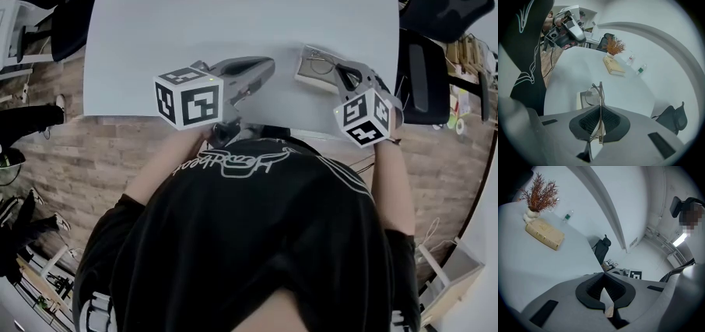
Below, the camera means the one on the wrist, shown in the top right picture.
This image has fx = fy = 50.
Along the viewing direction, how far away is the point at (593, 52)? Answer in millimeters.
568
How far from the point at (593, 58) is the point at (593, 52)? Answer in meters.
0.200
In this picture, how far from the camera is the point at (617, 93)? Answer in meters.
0.269
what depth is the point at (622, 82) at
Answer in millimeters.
365
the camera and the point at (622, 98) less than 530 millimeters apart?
Yep
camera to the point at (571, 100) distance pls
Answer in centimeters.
16.2
